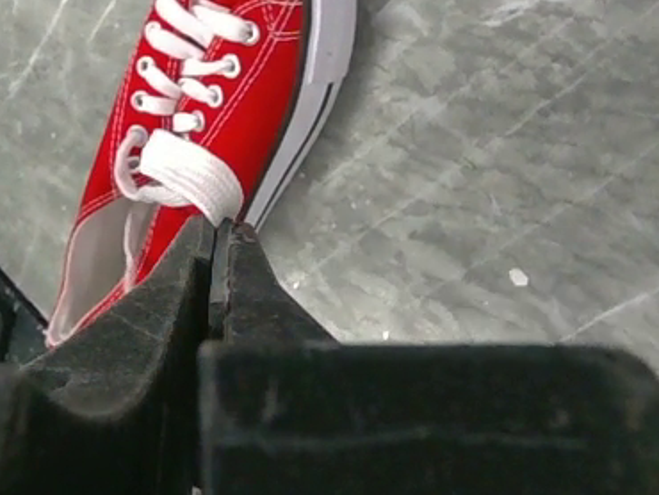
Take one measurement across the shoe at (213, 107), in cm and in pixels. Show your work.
True span ≈ 8.8 cm
Edges: (124, 76), (311, 141)
Span in pixels = √((311 - 124)² + (141 - 76)²) = 198 px
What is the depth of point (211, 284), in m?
0.108
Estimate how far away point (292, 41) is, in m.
0.304
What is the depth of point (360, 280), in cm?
34.2
